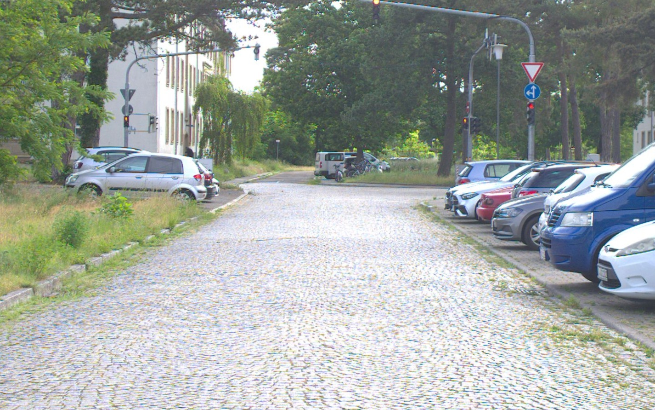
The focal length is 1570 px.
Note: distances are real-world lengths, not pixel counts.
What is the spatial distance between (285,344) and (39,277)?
610cm

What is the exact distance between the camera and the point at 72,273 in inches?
781

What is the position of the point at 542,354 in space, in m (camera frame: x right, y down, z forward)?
(1.78, 1.23, 13.06)

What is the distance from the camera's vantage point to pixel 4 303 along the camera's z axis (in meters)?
16.2

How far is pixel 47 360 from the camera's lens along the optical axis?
1212 cm

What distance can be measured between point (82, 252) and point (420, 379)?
1035cm

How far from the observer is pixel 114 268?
22.4 meters

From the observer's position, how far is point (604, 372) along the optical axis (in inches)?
482

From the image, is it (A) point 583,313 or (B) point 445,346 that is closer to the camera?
(B) point 445,346

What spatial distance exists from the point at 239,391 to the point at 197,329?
4067mm

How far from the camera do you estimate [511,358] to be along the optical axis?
41.3ft

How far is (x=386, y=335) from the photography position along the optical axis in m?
14.0

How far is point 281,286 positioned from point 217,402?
8.96 m

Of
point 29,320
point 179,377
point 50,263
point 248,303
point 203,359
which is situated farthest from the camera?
point 50,263

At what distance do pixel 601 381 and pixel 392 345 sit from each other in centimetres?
218

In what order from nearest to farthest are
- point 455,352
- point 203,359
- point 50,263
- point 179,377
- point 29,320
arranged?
point 179,377, point 203,359, point 455,352, point 29,320, point 50,263

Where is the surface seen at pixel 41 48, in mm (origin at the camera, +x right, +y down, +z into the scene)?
(-7432, -4048, 40937)

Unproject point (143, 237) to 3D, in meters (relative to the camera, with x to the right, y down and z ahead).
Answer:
(-3.11, 0.55, 26.61)

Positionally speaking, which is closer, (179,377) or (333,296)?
(179,377)

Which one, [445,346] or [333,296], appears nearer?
[445,346]

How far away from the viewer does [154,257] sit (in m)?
24.7

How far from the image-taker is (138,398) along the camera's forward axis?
1029cm

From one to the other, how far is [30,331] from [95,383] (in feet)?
12.3
